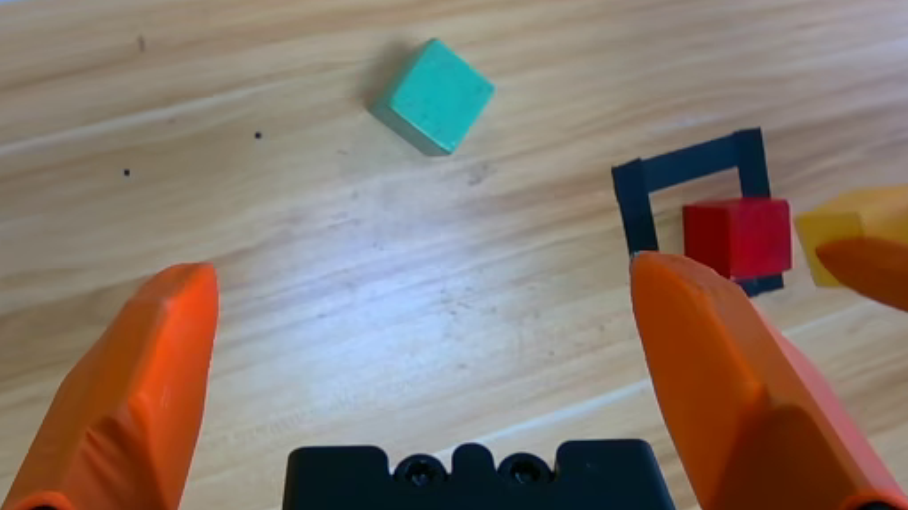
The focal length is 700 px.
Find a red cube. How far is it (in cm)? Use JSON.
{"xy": [736, 235], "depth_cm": 37.5}
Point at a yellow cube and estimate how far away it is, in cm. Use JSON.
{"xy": [894, 214], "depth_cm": 31.7}
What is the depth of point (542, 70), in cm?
38.5
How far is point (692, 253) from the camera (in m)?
0.406
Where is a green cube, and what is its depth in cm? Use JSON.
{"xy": [438, 98], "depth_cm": 33.2}
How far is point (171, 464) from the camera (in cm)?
10.5
